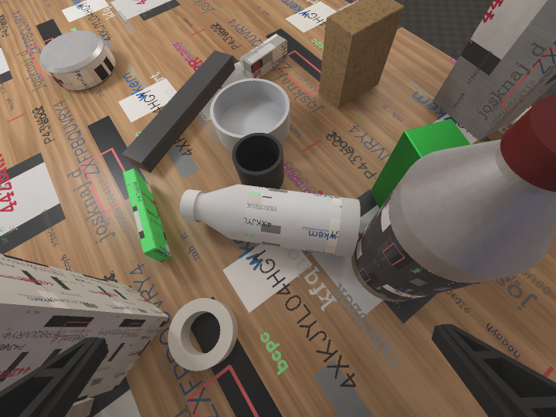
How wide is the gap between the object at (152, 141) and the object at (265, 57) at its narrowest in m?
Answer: 0.017 m
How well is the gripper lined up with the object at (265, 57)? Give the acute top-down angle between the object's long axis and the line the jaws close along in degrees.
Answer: 42°
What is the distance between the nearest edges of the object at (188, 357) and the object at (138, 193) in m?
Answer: 0.053 m
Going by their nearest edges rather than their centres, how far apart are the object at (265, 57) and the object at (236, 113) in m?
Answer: 0.033 m
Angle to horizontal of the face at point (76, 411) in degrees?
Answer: 90°
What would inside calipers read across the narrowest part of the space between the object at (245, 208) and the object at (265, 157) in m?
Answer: 0.005 m
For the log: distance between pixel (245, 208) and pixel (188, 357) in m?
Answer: 0.124 m
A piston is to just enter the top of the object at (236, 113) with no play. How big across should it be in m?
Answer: 0.082 m
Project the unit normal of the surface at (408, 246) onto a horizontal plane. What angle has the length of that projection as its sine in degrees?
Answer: 90°
